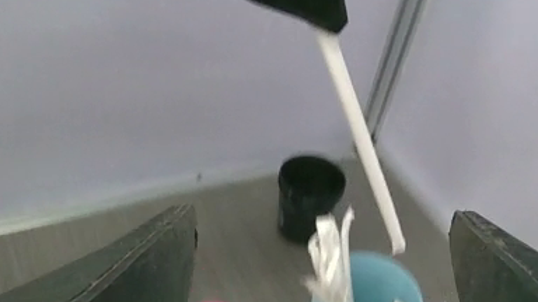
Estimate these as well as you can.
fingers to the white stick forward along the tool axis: 17.3 centimetres
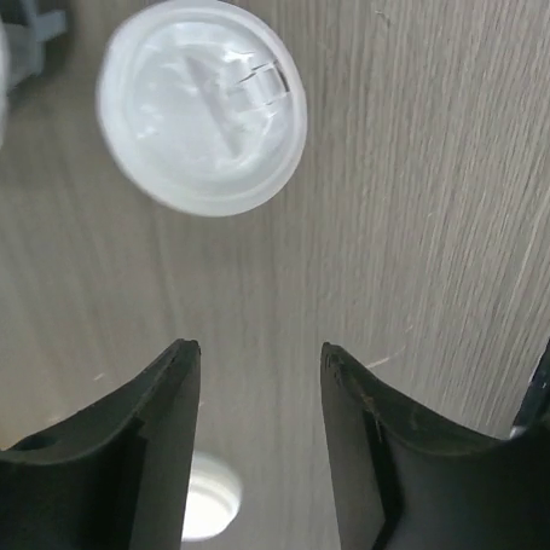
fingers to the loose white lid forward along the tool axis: 12.3 centimetres
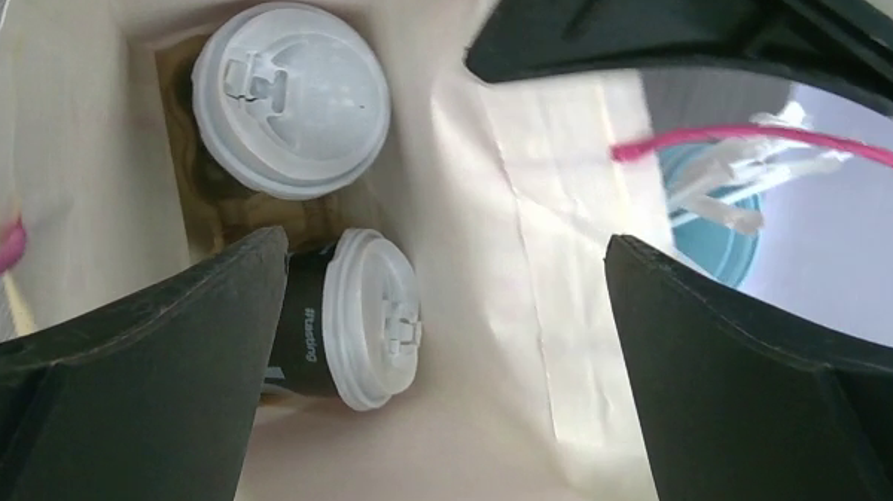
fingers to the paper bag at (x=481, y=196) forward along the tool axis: 5.6 centimetres
